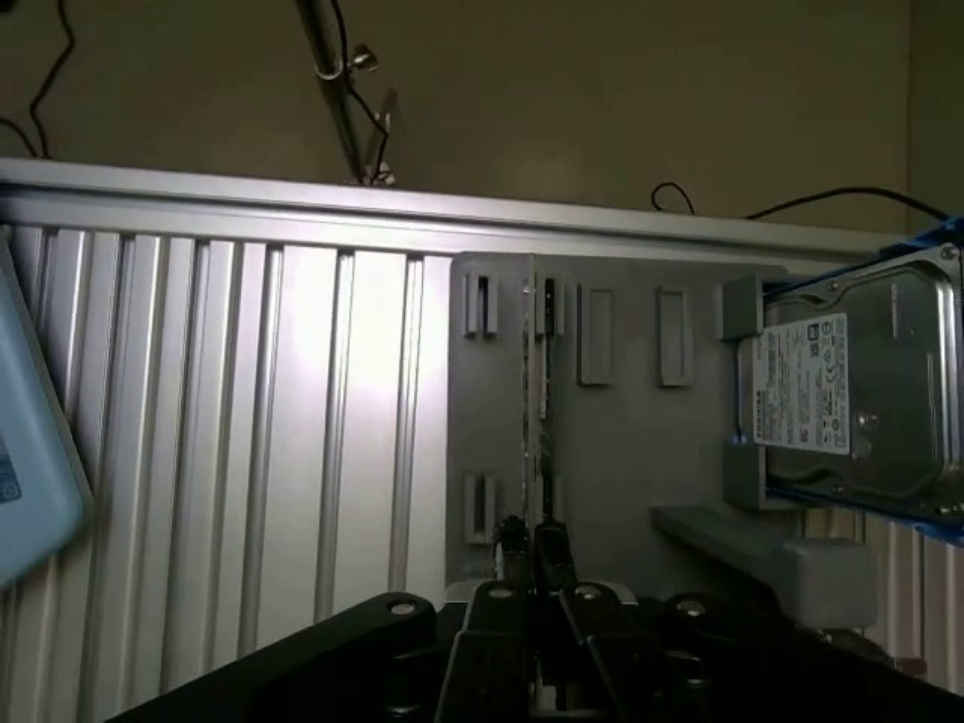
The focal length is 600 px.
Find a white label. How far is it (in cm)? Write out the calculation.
Position in the image: (802, 395)
Edges: (798, 321), (802, 447)
Size in the image = sqrt((802 - 798)**2 + (447 - 321)**2) = 126 px
True size ~ 6.0 cm
Depth = focal length * true size / size in the image = 600 * 6.0 / 126 = 28.6 cm
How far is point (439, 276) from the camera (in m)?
0.340
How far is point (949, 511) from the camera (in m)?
0.204
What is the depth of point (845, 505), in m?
0.255
